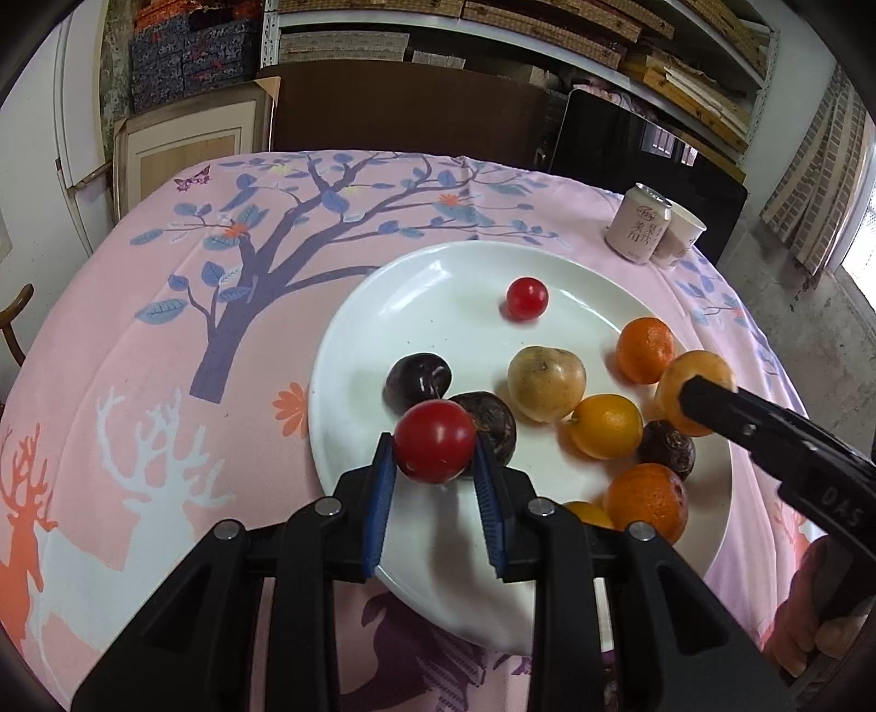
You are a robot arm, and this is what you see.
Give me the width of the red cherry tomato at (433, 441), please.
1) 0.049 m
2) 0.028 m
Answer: 2
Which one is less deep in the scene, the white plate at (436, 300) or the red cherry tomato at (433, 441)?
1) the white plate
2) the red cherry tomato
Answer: 2
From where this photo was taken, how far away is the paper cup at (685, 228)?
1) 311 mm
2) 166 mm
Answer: 1
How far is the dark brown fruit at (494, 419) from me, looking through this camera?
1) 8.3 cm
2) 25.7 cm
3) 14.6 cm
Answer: 3
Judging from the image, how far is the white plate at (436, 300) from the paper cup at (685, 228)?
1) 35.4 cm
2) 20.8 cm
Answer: 1
